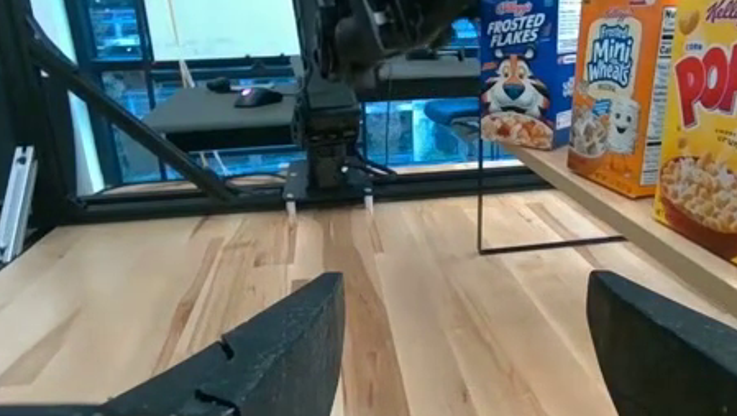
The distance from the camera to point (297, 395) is 0.079 m.
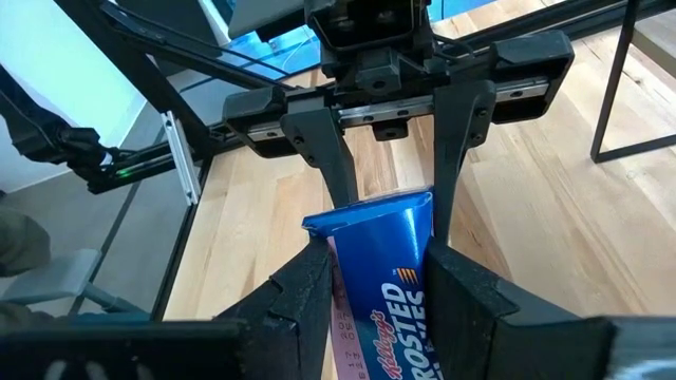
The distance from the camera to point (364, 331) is 0.096 m.
